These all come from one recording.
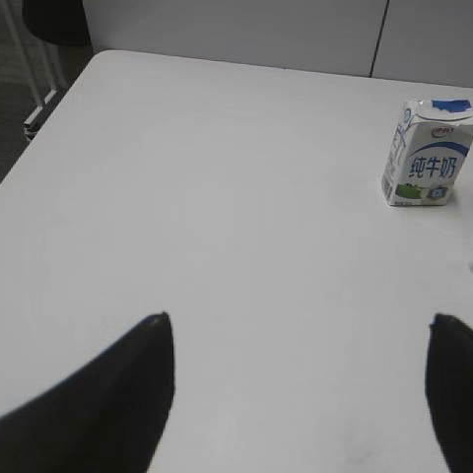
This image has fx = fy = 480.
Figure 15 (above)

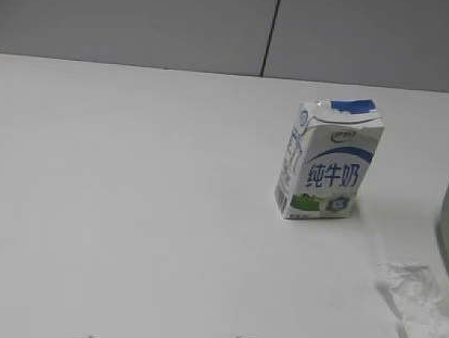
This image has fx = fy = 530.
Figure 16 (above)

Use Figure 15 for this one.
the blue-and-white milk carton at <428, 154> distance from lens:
47.3 cm.
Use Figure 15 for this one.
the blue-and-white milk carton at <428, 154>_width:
7.3 cm.
